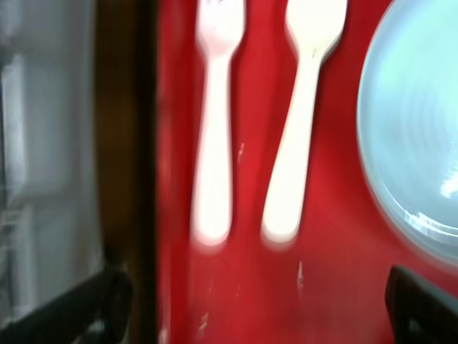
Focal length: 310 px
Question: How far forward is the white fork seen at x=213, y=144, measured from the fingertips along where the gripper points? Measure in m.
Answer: 0.091

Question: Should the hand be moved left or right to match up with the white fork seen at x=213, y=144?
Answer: left

